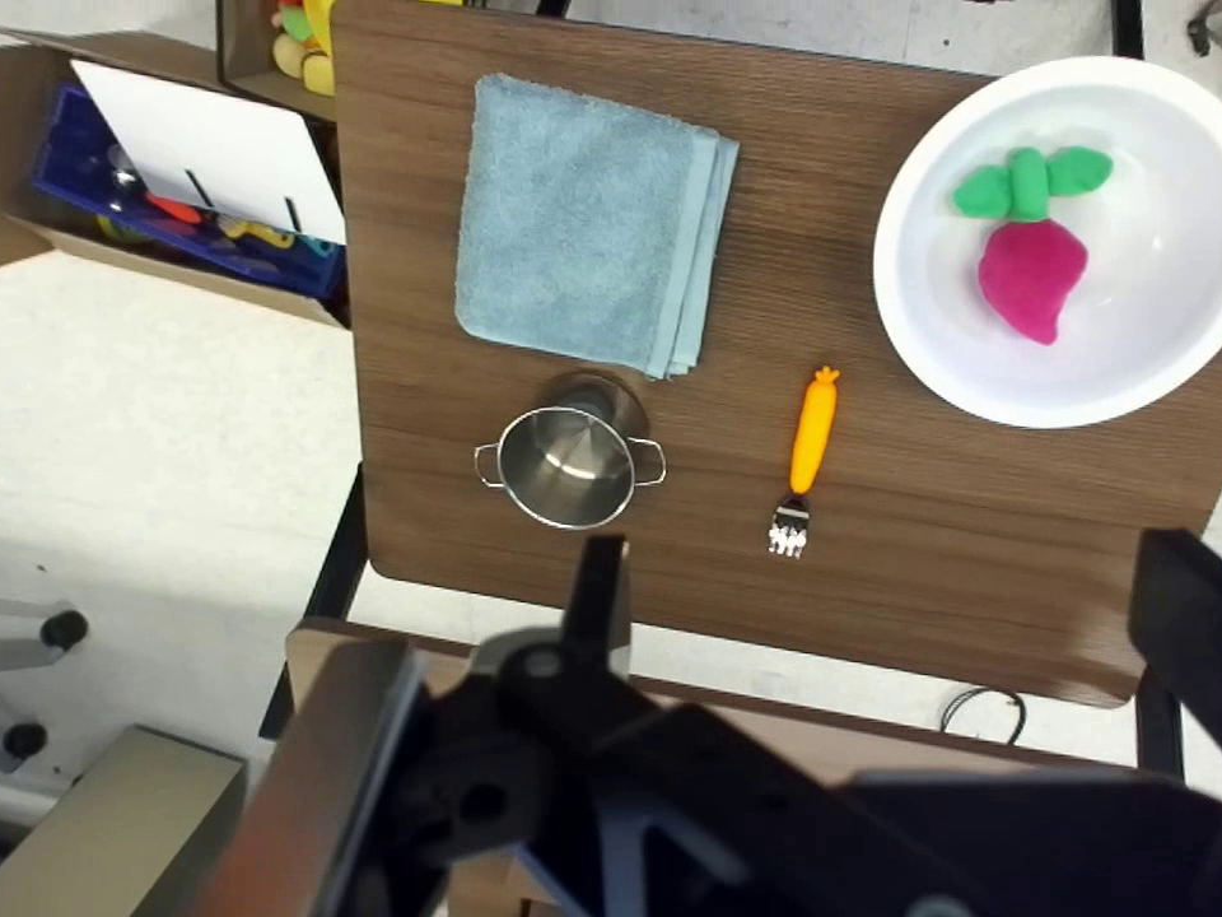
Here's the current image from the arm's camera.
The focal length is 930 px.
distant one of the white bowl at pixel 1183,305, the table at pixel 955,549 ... the table
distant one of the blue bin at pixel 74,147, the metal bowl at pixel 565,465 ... the blue bin
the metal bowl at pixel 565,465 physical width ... 10.9 cm
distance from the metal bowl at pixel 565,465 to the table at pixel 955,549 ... 29.7 cm
